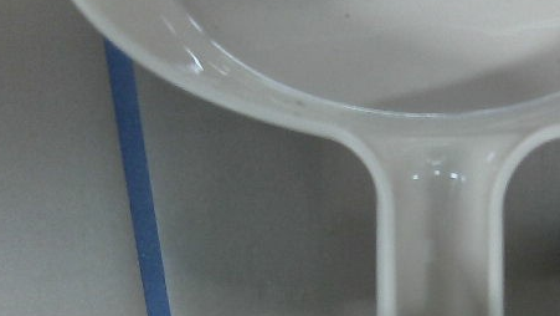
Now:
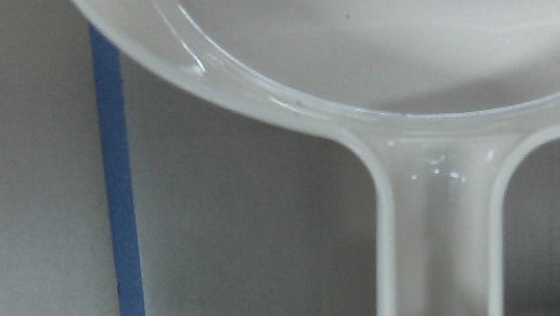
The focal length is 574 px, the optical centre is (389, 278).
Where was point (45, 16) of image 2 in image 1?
out of view
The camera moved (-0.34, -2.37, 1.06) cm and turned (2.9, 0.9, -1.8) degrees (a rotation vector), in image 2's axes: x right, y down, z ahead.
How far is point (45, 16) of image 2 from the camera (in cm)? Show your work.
In image 1: out of view, so can't triangulate
Depth ≈ 21.4 cm
